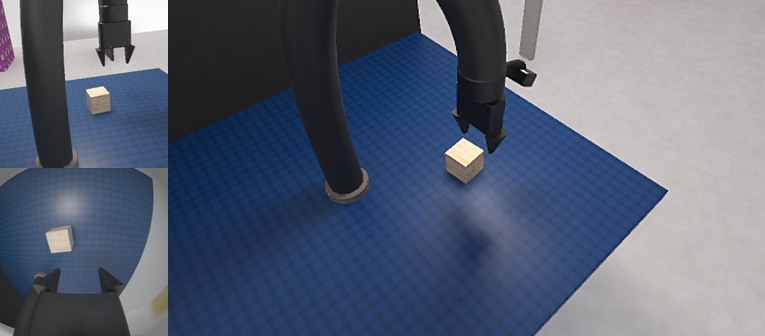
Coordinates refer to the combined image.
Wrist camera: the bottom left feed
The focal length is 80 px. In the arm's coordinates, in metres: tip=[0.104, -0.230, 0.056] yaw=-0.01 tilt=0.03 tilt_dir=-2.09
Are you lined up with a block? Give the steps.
Block: pixel (60, 239)
Where the gripper would land: (80, 239)
Gap right in the picture ≈ -0.049 m
Gap up in the picture ≈ 0.024 m
Picture right, in the arm's axes = (cos(yaw), sin(yaw)) = (cos(-0.01), sin(-0.01)) = (1.000, -0.010)
Picture up, in the arm's axes = (-sin(yaw), cos(yaw)) = (0.010, 1.000)
Move = gap right × picture right + gap up × picture up = -0.049 × (1.000, -0.010) + 0.024 × (0.010, 1.000) = (-0.049, 0.024) m
Target = tip + move = (0.104, -0.230) + (-0.049, 0.024) = (0.055, -0.206) m
Length of the move = √((-0.049)² + 0.024²) = 0.055 m
Lined up (within 0.02 m)? 0.055 ≥ 0.02, so no
